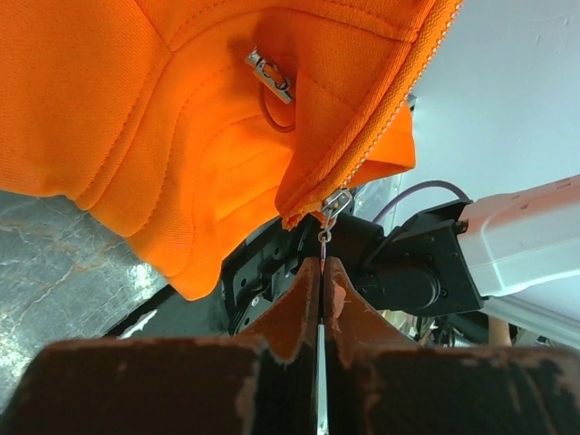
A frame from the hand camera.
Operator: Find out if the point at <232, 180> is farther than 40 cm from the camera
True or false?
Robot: false
